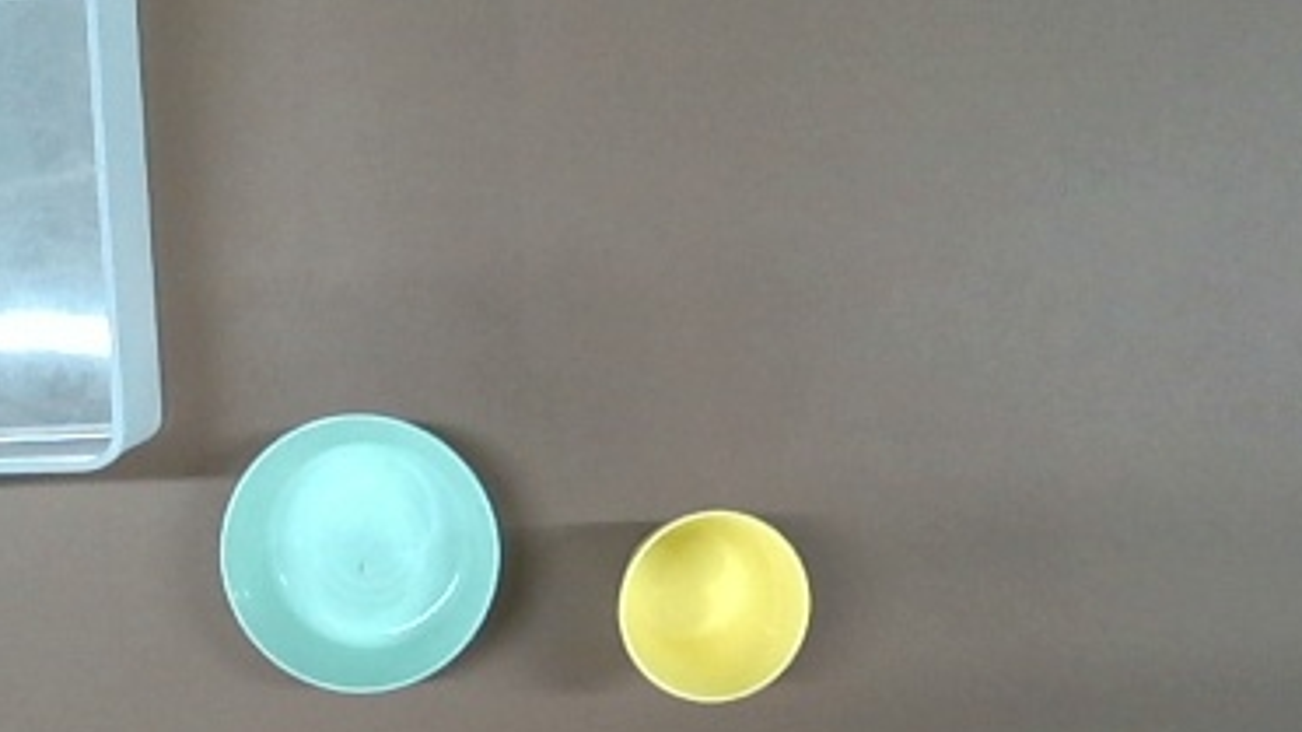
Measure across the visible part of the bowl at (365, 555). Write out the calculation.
Real size ≈ 12.3 cm
Edge pixels: (222, 553), (502, 553)
Apparent size = 502 − 222 = 280 px
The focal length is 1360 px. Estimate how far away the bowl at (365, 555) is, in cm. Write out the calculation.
Depth = focal length × real size ÷ apparent size = 1360 × 12.3 ÷ 280 = 59.7 cm
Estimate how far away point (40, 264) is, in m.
0.611
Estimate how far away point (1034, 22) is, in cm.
59.5
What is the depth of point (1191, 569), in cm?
62.3
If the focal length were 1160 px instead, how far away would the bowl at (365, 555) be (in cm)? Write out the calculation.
Depth = focal length × real size ÷ apparent size = 1160 × 12.3 ÷ 280 = 51.0 cm
